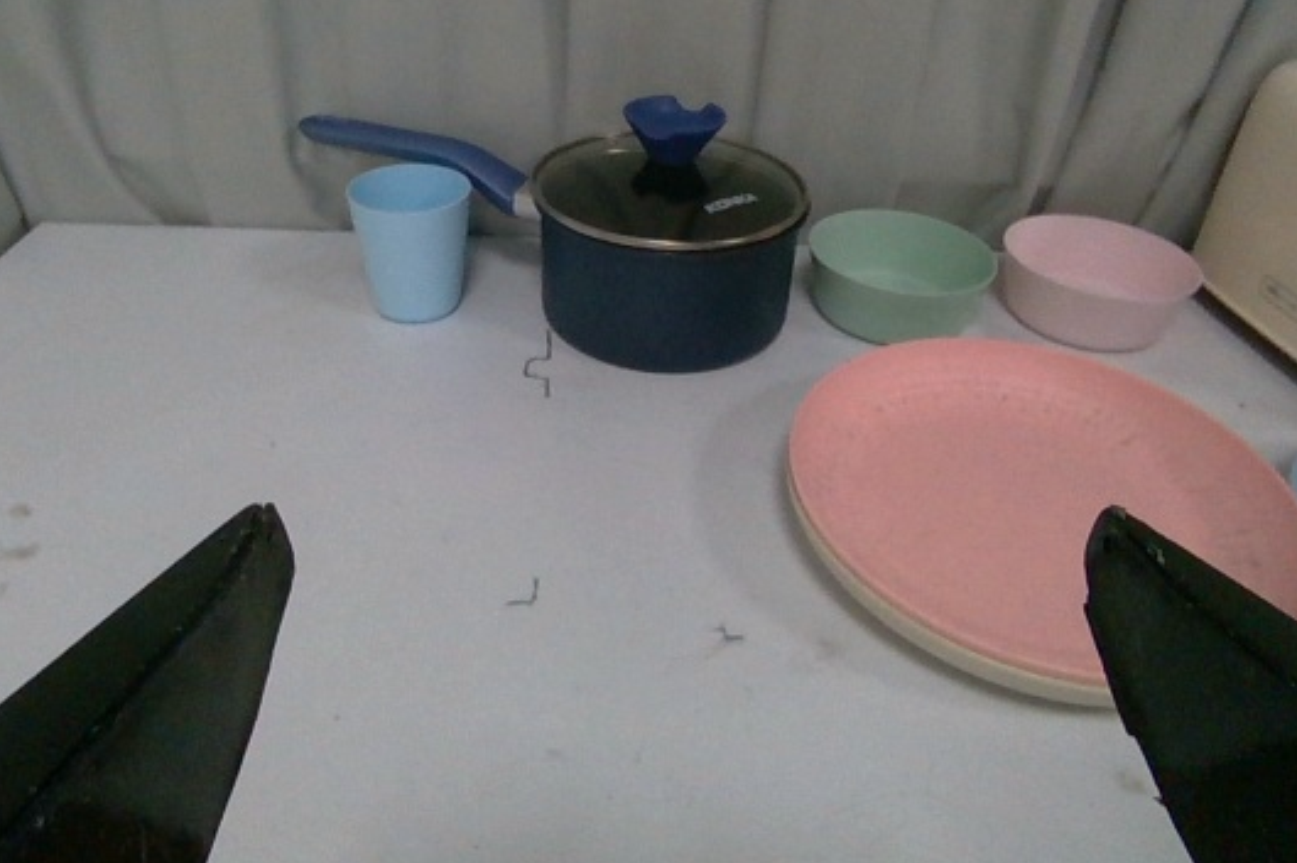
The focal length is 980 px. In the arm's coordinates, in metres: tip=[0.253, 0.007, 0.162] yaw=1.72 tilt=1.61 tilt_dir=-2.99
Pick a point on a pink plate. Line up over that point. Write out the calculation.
Pink plate: pixel (954, 464)
Spot straight below the gripper: below the image
Gap right in the image ≈ 0.195 m
Gap up in the image ≈ 0.325 m
Image right, in the arm's axes = (cos(yaw), sin(yaw)) = (cos(1.72), sin(1.72)) = (-0.149, 0.989)
Image up, in the arm's axes = (-sin(yaw), cos(yaw)) = (-0.989, -0.149)
Move = gap right × image right + gap up × image up = 0.195 × (-0.149, 0.989) + 0.325 × (-0.989, -0.149) = (-0.350, 0.144) m
Goal = tip + move = (0.253, 0.007) + (-0.350, 0.144) = (-0.097, 0.151) m
Distance to move = √((-0.350)² + 0.144²) = 0.378 m
Lined up before the move (within 0.02 m)? 0.378 ≥ 0.02, so no
